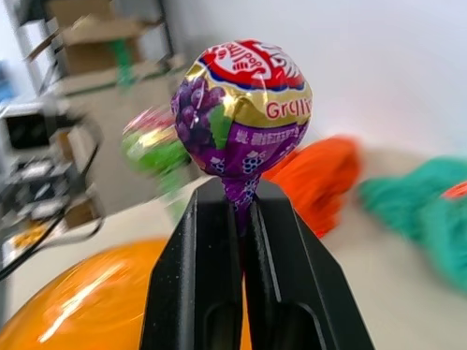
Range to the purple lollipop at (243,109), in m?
0.070 m
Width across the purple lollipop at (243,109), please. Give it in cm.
2.6 cm
